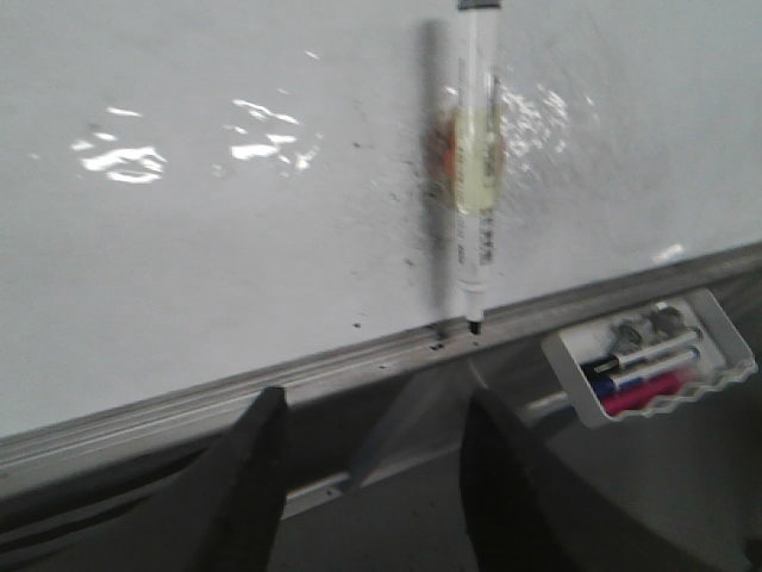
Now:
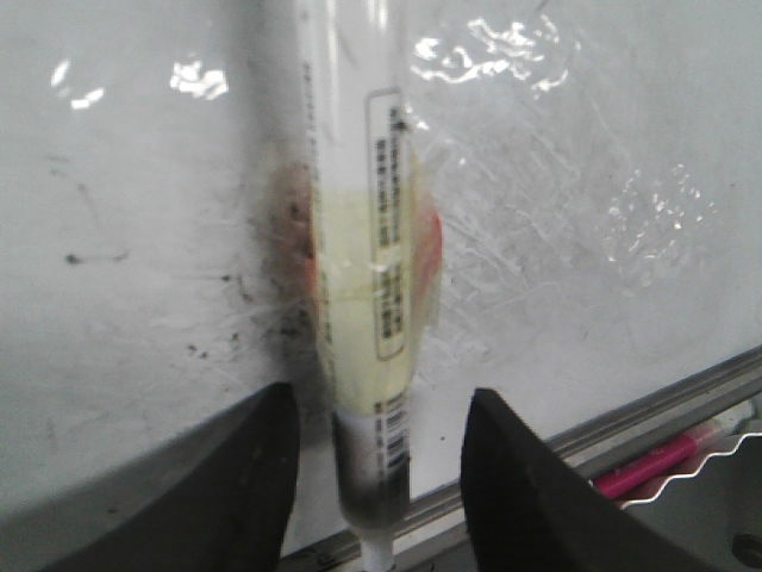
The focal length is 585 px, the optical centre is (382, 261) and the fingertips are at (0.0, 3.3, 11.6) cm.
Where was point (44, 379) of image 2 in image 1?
[339, 198]
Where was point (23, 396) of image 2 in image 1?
[331, 204]
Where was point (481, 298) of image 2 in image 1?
[522, 192]
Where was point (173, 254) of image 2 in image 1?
[390, 148]
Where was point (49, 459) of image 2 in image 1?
[336, 238]
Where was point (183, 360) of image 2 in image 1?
[389, 200]
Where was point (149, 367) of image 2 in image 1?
[376, 201]
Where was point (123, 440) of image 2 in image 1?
[362, 235]
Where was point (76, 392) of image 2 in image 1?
[349, 207]
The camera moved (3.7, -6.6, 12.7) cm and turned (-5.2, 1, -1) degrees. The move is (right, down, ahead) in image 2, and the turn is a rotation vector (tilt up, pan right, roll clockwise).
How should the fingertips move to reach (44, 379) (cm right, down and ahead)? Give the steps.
In image 1: (339, 198)
Lens distortion: small
Without the rotation = (339, 198) rotated by (5.2, -1, 1) degrees = (330, 143)
Parallax in x = 330 - 44 = 286 px
Pixels from centre = 330 - 382 = -52 px
Depth = (focal length * move right - pixels from centre * move ahead) / parallax = (585 * 3.7 - (-52) * 12.7) / 286 = (2164.5 - (-660.4)) / 286 = 2824.9 / 286 = 9.9 cm
Right of the camera = (x - centre x) * depth / focal length = (44 - 382) * 9.9 / 585 = -5.7 cm
Down from the camera = (y - centre y) * depth / focal length = (379 - 261) * 9.9 / 585 = 2.0 cm
From the fingertips = (right, down, depth) - fingertips = (-5.7, 2.0, 9.9) - (0.0, 3.3, 11.6) = (-5.7, -1.3, -1.7) cm
Between the fingers? no
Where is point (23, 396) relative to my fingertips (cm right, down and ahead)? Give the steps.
In image 1: (331, 204)
Lens distortion: small
Without the rotation = (331, 204) rotated by (5.2, -1, 1) degrees = (321, 149)
Parallax in x = 321 - 23 = 298 px
Pixels from centre = 321 - 382 = -61 px
Depth = (focal length * move right - pixels from centre * move ahead) / parallax = (585 * 3.7 - (-61) * 12.7) / 298 = (2164.5 - (-774.7)) / 298 = 2939.2 / 298 = 9.9 cm
Right of the camera = (x - centre x) * depth / focal length = (23 - 382) * 9.9 / 585 = -6.1 cm
Down from the camera = (y - centre y) * depth / focal length = (396 - 261) * 9.9 / 585 = 2.3 cm
From the fingertips = (right, down, depth) - fingertips = (-6.1, 2.3, 9.9) - (0.0, 3.3, 11.6) = (-6.1, -1.0, -1.7) cm
Between the fingers? no
